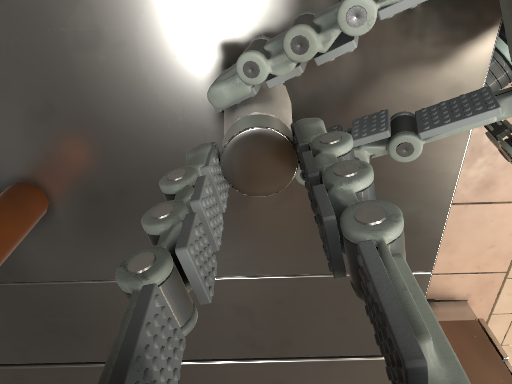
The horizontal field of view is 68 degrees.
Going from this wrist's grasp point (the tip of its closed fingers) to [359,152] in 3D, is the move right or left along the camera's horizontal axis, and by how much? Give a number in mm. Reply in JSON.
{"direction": "right", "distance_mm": 47}

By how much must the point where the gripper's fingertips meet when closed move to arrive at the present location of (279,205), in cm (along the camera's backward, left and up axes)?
(-11.2, -1.5, -1.6)

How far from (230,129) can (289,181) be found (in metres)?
0.034

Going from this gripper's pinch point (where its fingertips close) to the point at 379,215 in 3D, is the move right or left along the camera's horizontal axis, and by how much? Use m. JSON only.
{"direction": "right", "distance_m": 0.028}

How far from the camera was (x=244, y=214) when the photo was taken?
0.870 feet

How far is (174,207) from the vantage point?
12.0cm

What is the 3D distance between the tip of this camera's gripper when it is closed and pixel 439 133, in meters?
0.081

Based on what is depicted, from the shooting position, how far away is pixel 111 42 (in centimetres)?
20.7

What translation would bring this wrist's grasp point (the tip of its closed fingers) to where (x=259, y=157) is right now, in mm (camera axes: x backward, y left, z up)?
(-7, 0, 8)

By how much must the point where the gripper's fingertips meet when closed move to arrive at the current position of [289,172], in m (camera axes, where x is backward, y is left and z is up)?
(-0.010, -0.013, 0.002)

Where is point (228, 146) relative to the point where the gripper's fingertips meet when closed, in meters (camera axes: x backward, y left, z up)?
(-0.004, 0.013, 0.012)

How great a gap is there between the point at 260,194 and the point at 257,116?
3.3 cm

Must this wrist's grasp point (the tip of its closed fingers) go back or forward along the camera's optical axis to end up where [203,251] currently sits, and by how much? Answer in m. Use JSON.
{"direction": "back", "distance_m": 0.035}

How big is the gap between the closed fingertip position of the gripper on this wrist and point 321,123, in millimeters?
32

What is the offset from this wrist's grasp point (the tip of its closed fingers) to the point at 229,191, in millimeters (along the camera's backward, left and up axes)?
(-106, 19, -6)

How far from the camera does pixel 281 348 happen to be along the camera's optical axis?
1.111ft

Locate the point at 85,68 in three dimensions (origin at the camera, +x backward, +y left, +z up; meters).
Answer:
(-0.214, 0.096, 0.070)

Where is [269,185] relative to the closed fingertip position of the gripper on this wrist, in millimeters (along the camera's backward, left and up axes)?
(-14, -4, -4)

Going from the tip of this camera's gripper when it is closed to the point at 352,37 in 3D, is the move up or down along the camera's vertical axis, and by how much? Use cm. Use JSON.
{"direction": "up", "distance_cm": 5.6}

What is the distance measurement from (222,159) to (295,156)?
0.099ft
